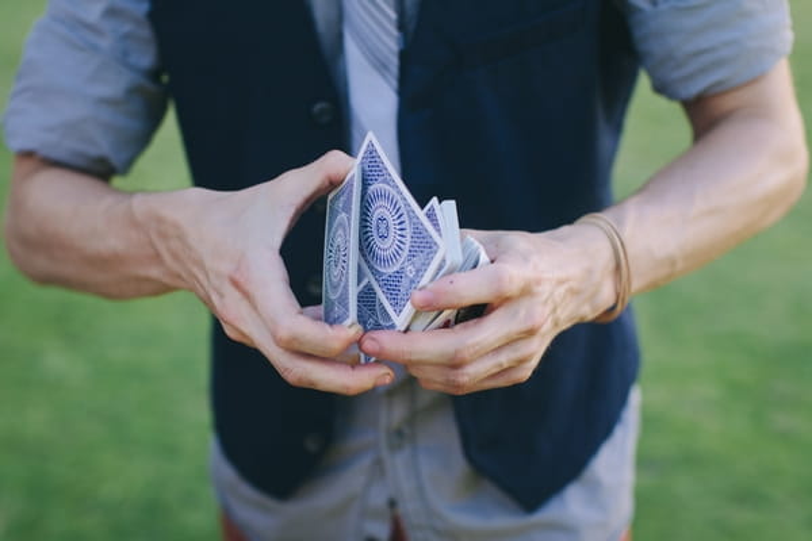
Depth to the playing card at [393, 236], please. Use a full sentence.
The estimated depth of the playing card at [393, 236] from the camera is 62.6 cm.
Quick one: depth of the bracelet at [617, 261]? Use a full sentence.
The distance between the lens and the bracelet at [617, 261] is 68.9 cm.
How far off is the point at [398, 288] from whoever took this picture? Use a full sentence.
From the lens, the point at [398, 288] is about 62.1 cm away.
